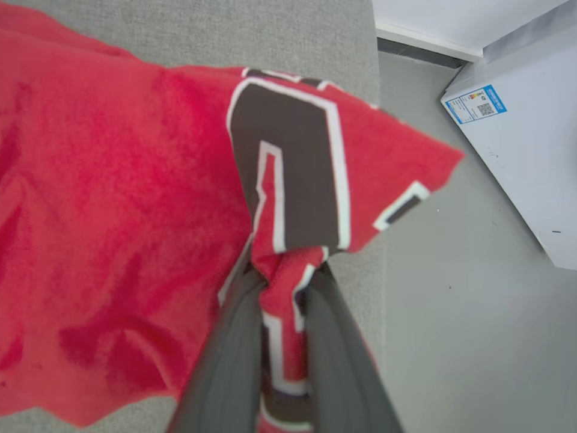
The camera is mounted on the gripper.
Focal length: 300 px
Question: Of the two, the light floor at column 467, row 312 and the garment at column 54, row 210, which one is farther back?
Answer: The light floor.

